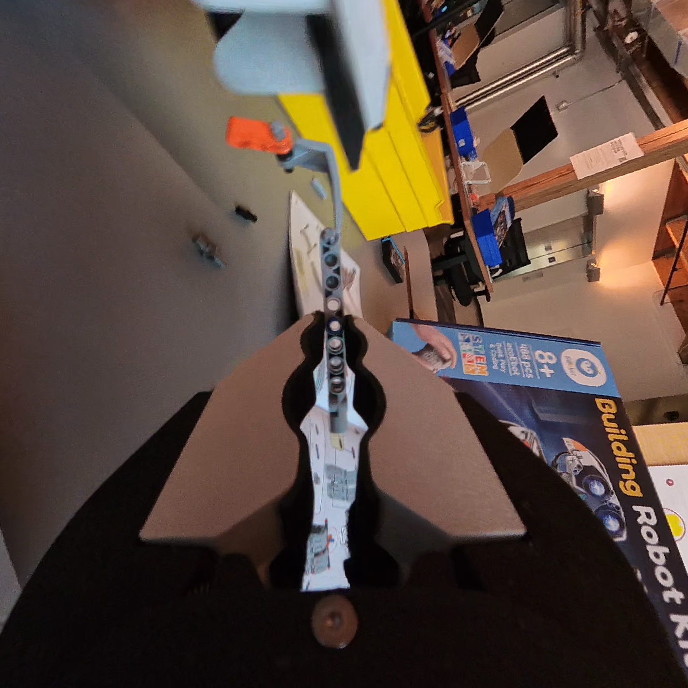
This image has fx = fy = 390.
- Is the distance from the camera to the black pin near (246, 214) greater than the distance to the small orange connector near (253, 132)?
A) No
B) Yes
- B
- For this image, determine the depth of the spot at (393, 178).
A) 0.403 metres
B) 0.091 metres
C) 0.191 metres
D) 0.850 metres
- A
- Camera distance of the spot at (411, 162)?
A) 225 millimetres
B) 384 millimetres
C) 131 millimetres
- B
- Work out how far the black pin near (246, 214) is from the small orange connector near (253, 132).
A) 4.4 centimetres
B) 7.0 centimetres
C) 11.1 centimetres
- C
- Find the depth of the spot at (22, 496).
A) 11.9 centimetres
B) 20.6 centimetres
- A
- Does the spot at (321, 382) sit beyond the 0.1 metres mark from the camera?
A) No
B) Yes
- B
